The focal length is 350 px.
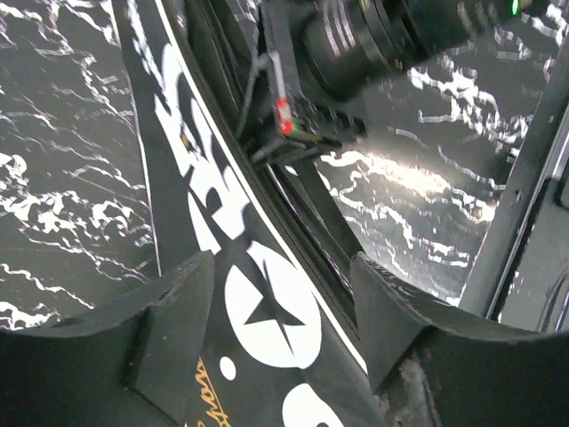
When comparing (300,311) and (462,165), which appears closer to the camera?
(300,311)

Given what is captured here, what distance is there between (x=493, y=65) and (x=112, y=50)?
18.17 inches

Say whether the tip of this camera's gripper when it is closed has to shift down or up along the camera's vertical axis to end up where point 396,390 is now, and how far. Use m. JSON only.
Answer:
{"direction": "down", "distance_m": 0.027}

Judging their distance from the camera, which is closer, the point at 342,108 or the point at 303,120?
the point at 303,120

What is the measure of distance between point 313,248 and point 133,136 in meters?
0.28

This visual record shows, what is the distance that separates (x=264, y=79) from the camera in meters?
0.21

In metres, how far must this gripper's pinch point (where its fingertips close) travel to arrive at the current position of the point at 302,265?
0.06

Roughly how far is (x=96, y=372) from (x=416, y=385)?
65 millimetres

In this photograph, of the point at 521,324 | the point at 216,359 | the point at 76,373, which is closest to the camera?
the point at 76,373

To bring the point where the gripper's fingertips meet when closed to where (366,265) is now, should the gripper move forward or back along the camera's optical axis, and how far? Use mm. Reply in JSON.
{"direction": "back", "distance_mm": 22}

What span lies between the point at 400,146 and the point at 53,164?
39.0 cm

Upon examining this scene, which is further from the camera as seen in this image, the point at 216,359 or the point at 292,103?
the point at 216,359

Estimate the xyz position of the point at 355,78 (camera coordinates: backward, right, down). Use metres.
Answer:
(-0.187, 0.038, -0.075)

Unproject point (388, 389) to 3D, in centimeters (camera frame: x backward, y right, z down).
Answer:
(-9.7, 2.9, 4.9)

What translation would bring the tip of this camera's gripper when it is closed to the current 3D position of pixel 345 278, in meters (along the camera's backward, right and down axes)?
(-0.063, 0.038, 0.019)

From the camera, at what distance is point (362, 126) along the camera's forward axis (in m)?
0.23

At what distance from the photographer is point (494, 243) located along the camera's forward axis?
0.38 m

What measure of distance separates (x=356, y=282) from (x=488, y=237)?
31.3 cm

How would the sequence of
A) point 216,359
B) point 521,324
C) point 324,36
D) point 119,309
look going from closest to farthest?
point 119,309, point 324,36, point 216,359, point 521,324

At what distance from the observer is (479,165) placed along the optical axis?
39.5cm

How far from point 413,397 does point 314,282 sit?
5.09 inches

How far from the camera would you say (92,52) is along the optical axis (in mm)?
407

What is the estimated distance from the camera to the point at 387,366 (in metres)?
0.10

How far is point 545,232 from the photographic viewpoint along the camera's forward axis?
0.38 meters

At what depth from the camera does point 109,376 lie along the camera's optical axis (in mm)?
63

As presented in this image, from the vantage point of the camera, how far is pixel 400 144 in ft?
1.30

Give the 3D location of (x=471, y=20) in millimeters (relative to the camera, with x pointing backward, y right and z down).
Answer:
(-151, 82, -87)
